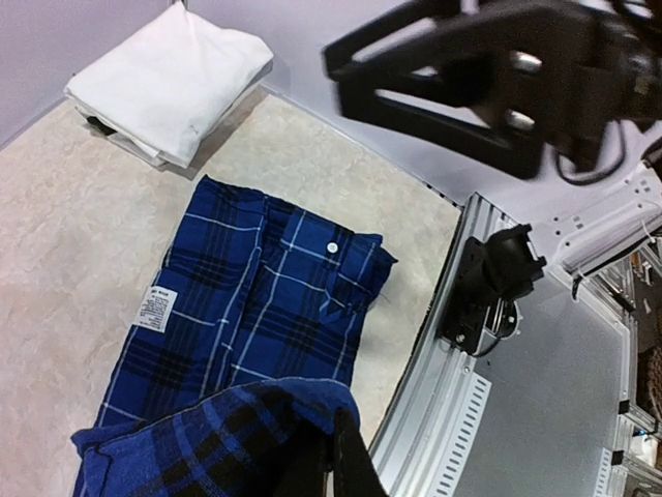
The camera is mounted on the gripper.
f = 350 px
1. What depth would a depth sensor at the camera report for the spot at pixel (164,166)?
approx. 47.0 centimeters
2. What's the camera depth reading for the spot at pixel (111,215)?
approx. 40.8 centimeters
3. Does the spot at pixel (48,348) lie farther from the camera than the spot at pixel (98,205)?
nope
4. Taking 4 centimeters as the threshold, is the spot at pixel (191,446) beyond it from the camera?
yep
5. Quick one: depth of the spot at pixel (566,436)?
approx. 43.6 centimeters
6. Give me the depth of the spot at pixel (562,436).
approx. 43.3 centimeters
